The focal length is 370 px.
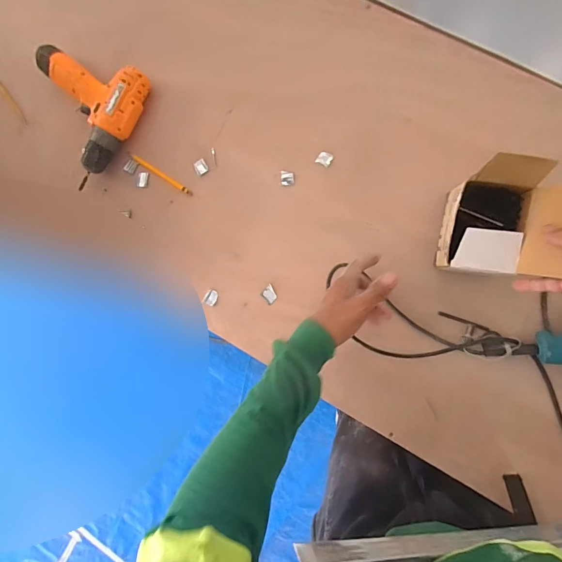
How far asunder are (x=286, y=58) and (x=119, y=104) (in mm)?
284

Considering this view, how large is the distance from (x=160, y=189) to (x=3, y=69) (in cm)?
37.1

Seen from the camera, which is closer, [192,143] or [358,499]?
[358,499]

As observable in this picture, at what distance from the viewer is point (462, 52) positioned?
0.565 meters

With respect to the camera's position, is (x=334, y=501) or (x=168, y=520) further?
(x=334, y=501)

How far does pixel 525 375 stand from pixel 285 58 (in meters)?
0.637

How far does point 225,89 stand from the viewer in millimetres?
628

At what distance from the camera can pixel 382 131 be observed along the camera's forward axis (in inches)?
23.17

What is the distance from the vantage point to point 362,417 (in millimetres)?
604

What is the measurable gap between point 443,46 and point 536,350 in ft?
1.593

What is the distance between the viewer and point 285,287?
0.619 meters

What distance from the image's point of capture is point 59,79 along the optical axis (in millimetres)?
612

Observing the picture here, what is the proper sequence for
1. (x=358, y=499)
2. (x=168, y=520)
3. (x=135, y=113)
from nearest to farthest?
1. (x=168, y=520)
2. (x=358, y=499)
3. (x=135, y=113)

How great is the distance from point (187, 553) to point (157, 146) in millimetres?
581

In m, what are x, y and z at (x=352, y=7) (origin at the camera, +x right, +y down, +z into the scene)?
(0.116, -0.446, 0.598)

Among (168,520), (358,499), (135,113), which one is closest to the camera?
(168,520)

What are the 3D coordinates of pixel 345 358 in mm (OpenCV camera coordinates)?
(103, 124, 586)

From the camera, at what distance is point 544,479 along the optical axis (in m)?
0.557

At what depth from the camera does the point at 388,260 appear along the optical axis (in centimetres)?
58.3

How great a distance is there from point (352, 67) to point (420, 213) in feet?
0.857

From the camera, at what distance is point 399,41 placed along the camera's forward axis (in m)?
0.576

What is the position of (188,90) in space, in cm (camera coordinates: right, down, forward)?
(-16.1, -33.0, 63.6)

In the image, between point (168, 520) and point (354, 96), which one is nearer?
point (168, 520)
